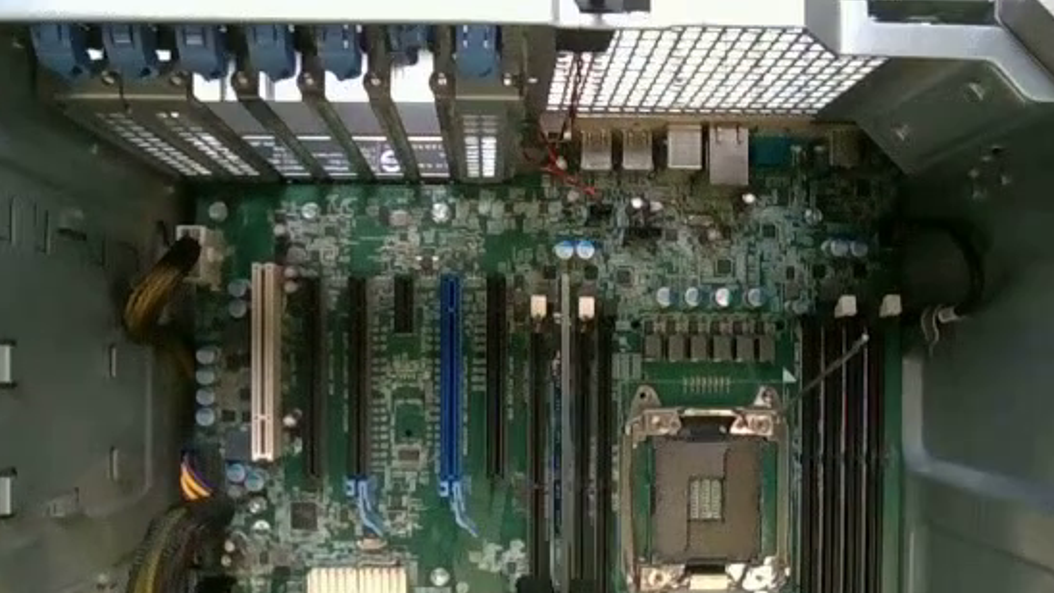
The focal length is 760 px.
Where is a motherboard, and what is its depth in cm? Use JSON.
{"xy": [466, 391], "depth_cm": 34.3}
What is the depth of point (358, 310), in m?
0.332
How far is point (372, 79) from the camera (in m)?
0.231
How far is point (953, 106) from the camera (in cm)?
24.1
